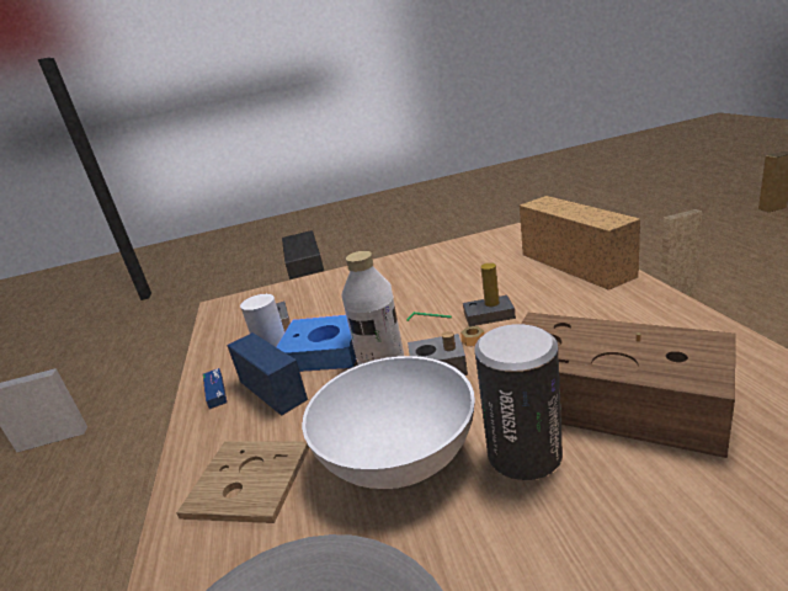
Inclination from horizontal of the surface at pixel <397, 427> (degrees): 6
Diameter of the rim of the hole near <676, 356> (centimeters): 2
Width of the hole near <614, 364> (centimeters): 4
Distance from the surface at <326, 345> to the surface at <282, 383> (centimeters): 9
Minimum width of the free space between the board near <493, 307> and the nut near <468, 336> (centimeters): 2
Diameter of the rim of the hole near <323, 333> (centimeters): 4
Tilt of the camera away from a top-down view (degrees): 65
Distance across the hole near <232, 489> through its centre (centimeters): 2
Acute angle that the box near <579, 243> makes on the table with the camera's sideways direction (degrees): 64
